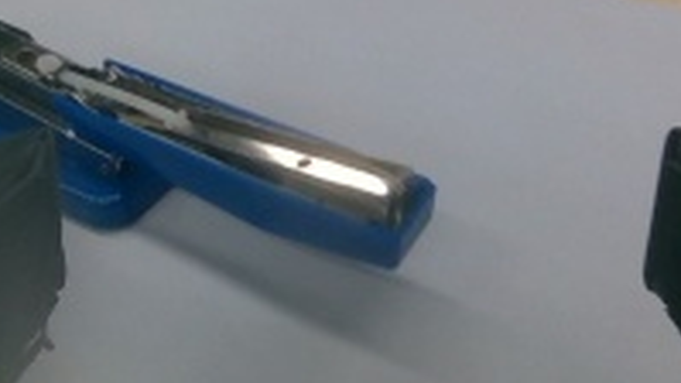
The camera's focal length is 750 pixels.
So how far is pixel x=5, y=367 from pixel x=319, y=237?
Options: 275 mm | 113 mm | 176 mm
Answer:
113 mm
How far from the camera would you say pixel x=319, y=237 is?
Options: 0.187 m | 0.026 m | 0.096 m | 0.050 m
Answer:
0.187 m
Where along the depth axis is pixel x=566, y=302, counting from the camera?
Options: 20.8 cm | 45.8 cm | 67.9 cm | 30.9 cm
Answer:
20.8 cm
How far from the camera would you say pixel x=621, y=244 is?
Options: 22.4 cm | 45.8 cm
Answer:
22.4 cm
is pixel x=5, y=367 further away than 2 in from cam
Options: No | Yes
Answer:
Yes
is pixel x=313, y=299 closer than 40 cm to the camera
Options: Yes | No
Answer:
Yes
